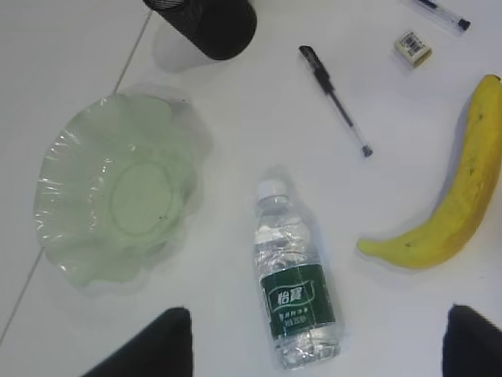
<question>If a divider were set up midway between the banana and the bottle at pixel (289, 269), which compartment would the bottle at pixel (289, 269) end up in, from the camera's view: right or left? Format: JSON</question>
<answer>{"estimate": "left"}</answer>
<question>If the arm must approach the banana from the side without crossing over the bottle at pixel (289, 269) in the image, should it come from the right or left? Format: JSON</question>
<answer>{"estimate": "right"}</answer>
